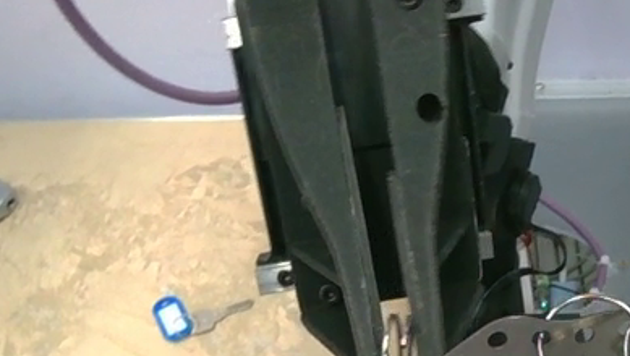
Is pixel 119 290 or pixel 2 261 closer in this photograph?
pixel 119 290

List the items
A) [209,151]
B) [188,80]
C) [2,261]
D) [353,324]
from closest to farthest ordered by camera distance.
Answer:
[353,324]
[2,261]
[209,151]
[188,80]

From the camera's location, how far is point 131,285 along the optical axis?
59.9 cm

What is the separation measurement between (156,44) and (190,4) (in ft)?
0.21

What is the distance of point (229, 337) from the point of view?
542mm

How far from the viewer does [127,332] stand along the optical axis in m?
0.56

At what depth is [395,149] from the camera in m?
0.18

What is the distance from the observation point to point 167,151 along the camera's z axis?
0.74m

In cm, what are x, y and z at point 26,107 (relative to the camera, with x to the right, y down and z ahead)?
(-32.1, -7.6, 87.2)

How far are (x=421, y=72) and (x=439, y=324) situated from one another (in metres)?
0.07

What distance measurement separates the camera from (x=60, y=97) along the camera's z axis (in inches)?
33.71

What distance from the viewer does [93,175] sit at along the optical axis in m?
0.73

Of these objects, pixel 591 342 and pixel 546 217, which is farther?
pixel 546 217

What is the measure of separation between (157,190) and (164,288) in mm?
134

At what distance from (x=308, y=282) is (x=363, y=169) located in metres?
0.04

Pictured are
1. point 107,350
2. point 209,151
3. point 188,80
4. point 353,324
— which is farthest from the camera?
point 188,80

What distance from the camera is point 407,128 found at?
7.31 inches

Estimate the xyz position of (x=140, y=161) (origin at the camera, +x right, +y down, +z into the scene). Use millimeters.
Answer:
(-169, -14, 736)

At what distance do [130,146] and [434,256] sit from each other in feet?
2.07

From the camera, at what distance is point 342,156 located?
0.618 feet

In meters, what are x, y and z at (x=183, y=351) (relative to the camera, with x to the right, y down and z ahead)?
(-0.097, 0.132, 0.537)

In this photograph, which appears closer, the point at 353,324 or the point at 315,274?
the point at 353,324
